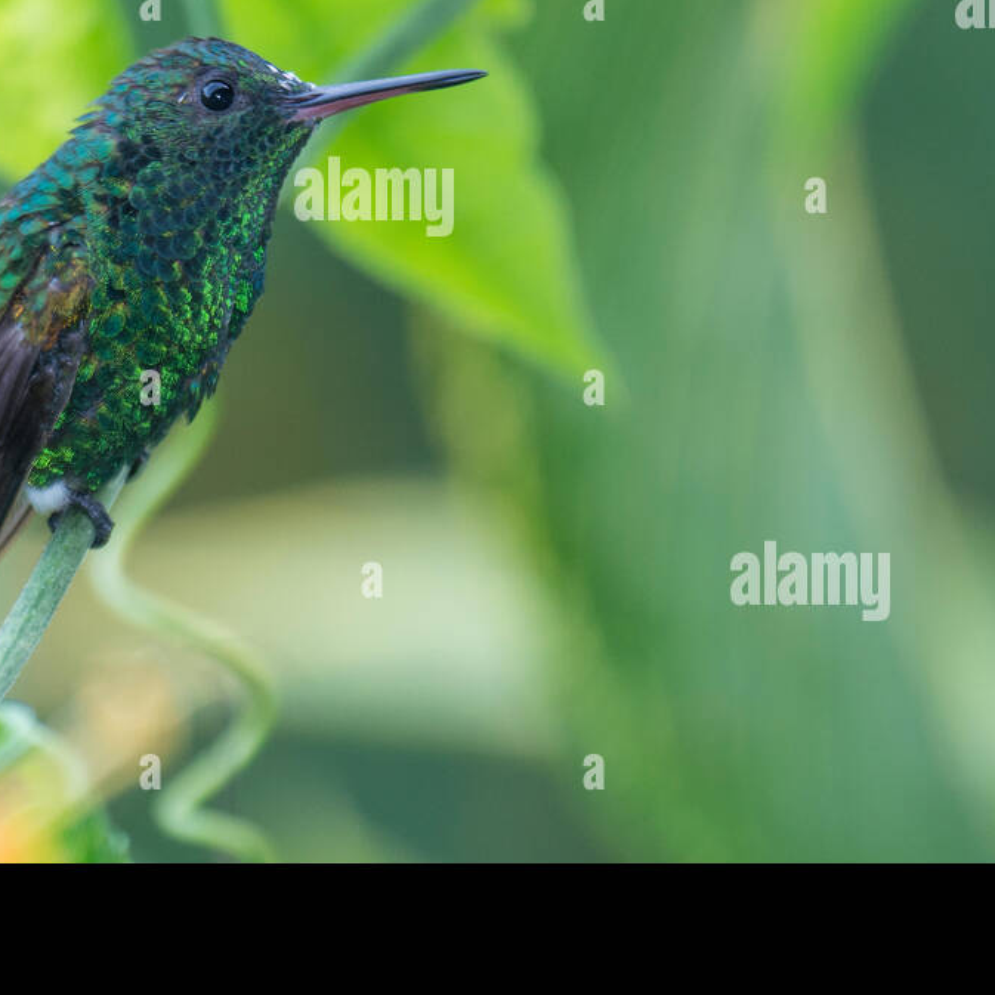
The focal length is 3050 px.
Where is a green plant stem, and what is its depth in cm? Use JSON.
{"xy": [218, 648], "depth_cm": 30.6}
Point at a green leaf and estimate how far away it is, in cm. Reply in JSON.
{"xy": [275, 0], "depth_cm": 34.3}
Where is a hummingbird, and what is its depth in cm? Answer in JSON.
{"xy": [73, 327], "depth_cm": 27.4}
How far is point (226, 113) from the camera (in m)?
0.283
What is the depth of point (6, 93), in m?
0.329
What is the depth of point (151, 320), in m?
0.273
